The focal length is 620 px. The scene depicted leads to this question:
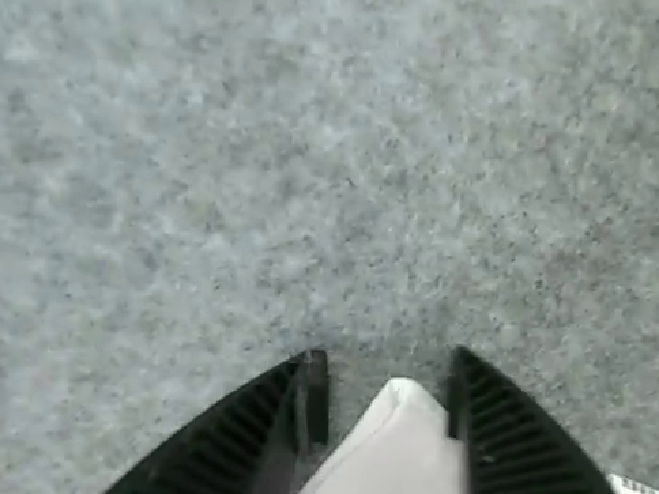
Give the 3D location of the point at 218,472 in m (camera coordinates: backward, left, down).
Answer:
(-0.093, 0.017, 0.034)

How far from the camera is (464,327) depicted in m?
0.12

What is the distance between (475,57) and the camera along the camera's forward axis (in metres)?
0.12

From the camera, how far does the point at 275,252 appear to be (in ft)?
0.39

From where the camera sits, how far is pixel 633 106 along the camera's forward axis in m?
0.12

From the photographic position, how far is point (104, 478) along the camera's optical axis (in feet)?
0.40

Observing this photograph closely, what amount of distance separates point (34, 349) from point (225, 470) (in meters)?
0.05

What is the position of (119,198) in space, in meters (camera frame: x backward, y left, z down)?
(-0.115, 0.039, -0.009)

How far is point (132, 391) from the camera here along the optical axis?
11.9 cm

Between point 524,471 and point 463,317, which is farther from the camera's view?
point 463,317

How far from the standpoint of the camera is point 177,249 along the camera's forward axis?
0.12m

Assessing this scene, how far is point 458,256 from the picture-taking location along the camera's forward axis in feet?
0.40

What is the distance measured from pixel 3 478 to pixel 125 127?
0.230 feet

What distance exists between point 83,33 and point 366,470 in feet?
0.32

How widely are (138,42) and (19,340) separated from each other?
0.06 metres

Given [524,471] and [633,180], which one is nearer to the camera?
[524,471]

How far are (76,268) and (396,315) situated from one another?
6.1 centimetres

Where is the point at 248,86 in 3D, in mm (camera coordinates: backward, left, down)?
(-115, 15, -30)

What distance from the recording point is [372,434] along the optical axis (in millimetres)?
121

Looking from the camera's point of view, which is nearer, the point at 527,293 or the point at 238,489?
the point at 238,489

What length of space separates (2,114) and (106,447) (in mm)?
64
